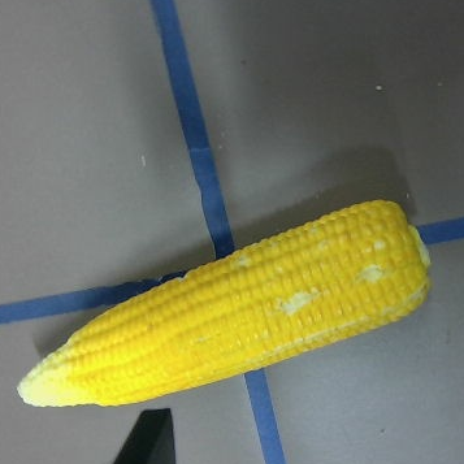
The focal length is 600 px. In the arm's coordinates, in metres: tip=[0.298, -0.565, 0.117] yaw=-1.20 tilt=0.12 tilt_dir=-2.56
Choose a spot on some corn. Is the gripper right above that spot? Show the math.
Corn: at (342, 274)
Going straight down, the gripper lands at: (334, 306)
Offset right in the image ≈ 0.003 m
Offset up in the image ≈ 0.013 m
Image right, in the arm's axes = (cos(yaw), sin(yaw)) = (cos(-1.20), sin(-1.20)) = (0.362, -0.932)
Image up, in the arm's axes = (-sin(yaw), cos(yaw)) = (0.932, 0.362)
Move = offset right * image right + offset up * image up = 0.003 * (0.362, -0.932) + 0.013 * (0.932, 0.362) = (0.013, 0.002) m
Goal = tip + move = (0.298, -0.565) + (0.013, 0.002) = (0.311, -0.563) m
Length of the move = sqrt(0.013^2 + 0.002^2) = 0.013 m
Lined up (within 0.02 m)? 0.013 < 0.02, so yes
